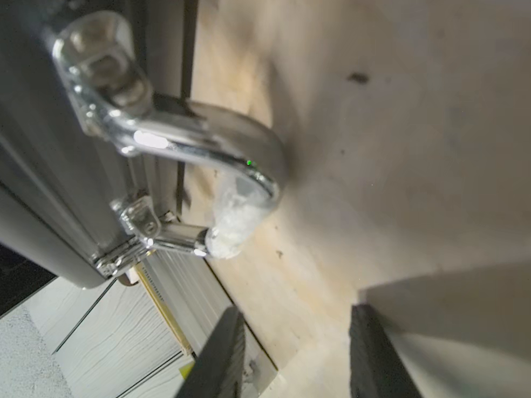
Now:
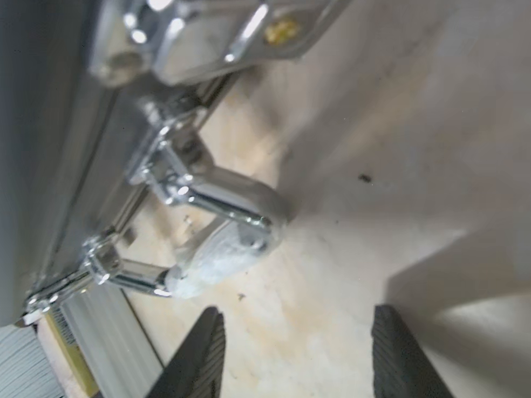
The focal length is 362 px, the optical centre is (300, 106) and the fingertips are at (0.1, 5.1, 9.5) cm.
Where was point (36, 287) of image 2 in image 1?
[96, 253]
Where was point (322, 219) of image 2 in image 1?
[326, 151]
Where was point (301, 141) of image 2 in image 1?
[280, 47]
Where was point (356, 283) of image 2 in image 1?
[380, 231]
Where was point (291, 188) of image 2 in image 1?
[285, 119]
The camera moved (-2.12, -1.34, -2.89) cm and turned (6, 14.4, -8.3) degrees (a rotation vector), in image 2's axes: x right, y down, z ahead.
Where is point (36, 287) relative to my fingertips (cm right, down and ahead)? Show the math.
Match in image 1: (96, 253)
Lens distortion: small
Without the rotation = (96, 253) rotated by (-6, -14.4, 8.3) degrees = (-94, 290)
Shift in x = -94 - 36 = -130 px
Pixels from centre = -94 - 300 = -394 px
Depth = (focal length * move right - pixels from centre * move ahead) / shift = (362 * (-2.12) - (-394) * (-2.89)) / (-130) = (-767.44 - 1138.66) / (-130) = -1906.1 / (-130) = 14.7 cm
Right of the camera ≈ -10.7 cm
Down from the camera ≈ 6.8 cm
Offset = (right, down, depth) - fingertips = (-10.7, 6.8, 14.7) - (0.1, 5.1, 9.5) = (-10.8, 1.7, 5.2) cm
Would the fingertips close on that exact spot? no
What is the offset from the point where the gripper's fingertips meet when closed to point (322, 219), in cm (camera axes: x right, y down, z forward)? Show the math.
Match in image 1: (326, 151)
Lens distortion: small
Without the rotation = (326, 151) rotated by (-6, -14.4, 8.3) degrees = (224, 188)
Shift in x = 224 - 322 = -98 px
Pixels from centre = 224 - 300 = -76 px
Depth = (focal length * move right - pixels from centre * move ahead) / shift = (362 * (-2.12) - (-76) * (-2.89)) / (-98) = (-767.44 - 219.64) / (-98) = -987.08 / (-98) = 10.1 cm
Right of the camera ≈ 0.6 cm
Down from the camera ≈ 2.9 cm
Offset = (right, down, depth) - fingertips = (0.6, 2.9, 10.1) - (0.1, 5.1, 9.5) = (0.5, -2.2, 0.6) cm
Would the fingertips close on that exact spot? maybe
